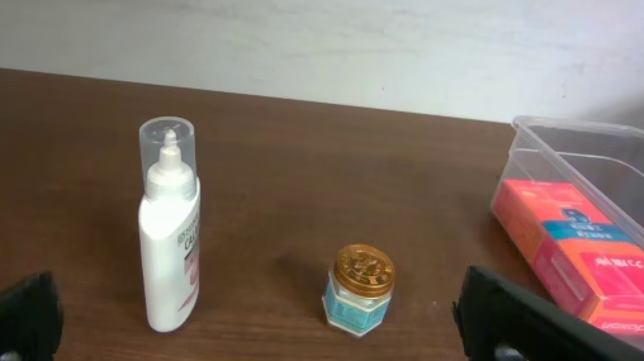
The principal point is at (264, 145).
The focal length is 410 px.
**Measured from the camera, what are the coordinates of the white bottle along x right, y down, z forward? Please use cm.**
(-5.2, 3.1, 22.6)

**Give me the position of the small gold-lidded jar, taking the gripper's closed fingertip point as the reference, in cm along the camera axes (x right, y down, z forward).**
(6.0, 6.5, 16.8)

